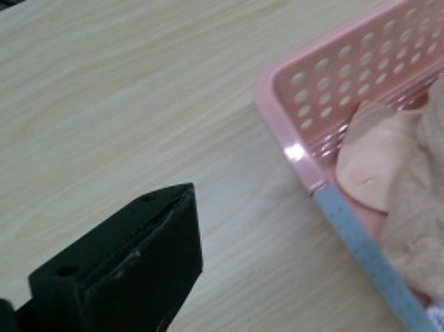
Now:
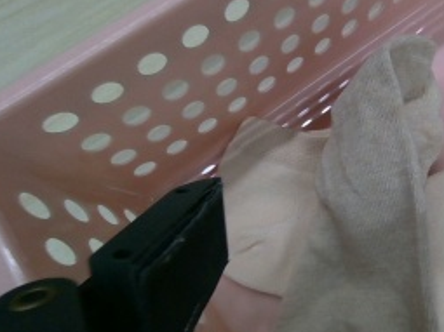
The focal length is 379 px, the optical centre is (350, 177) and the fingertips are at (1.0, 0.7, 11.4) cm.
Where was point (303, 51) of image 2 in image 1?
[405, 59]
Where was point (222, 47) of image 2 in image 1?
[373, 48]
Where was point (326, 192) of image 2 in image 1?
[426, 137]
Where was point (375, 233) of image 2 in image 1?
out of view
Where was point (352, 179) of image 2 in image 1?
out of view
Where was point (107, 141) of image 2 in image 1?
[304, 97]
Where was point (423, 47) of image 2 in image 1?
out of view
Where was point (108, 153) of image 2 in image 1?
[301, 106]
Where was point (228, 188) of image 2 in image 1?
[350, 143]
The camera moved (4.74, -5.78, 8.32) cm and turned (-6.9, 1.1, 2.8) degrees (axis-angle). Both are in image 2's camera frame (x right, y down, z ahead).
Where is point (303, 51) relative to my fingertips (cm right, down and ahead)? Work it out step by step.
In image 1: (405, 59)
Lens distortion: small
With the camera's turn undone = (405, 59) rotated by (6.9, -1.1, -2.8) degrees = (393, 5)
Parallax in x = 393 - 303 = 90 px
Pixels from centre = 393 - 350 = 43 px
Depth = (focal length * move right - pixels from centre * move ahead) / parallax = (379 * 4.74 - 43 * 8.32) / 90 = (1796.46 - 357.76) / 90 = 1438.7 / 90 = 16.0 cm
Right of the camera = (x - centre x) * depth / focal length = (303 - 350) * 16.0 / 379 = -2.0 cm
Down from the camera = (y - centre y) * depth / focal length = (51 - 177) * 16.0 / 379 = -5.3 cm
Offset = (right, down, depth) - fingertips = (-2.0, -5.3, 16.0) - (1.0, 0.7, 11.4) = (-3.0, -6.0, 4.6) cm
If I closed now, would that point be between the fingertips? no
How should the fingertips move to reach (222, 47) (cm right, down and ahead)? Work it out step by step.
In image 1: (373, 48)
Lens distortion: small
With the camera's turn undone = (373, 48) rotated by (6.9, -1.1, -2.8) degrees = (359, -6)
Parallax in x = 359 - 222 = 137 px
Pixels from centre = 359 - 350 = 9 px
Depth = (focal length * move right - pixels from centre * move ahead) / parallax = (379 * 4.74 - 9 * 8.32) / 137 = (1796.46 - 74.88) / 137 = 1721.58 / 137 = 12.6 cm
Right of the camera = (x - centre x) * depth / focal length = (222 - 350) * 12.6 / 379 = -4.3 cm
Down from the camera = (y - centre y) * depth / focal length = (47 - 177) * 12.6 / 379 = -4.3 cm
Offset = (right, down, depth) - fingertips = (-4.3, -4.3, 12.6) - (1.0, 0.7, 11.4) = (-5.3, -5.0, 1.2) cm
If I closed now, would that point be between the fingertips? no
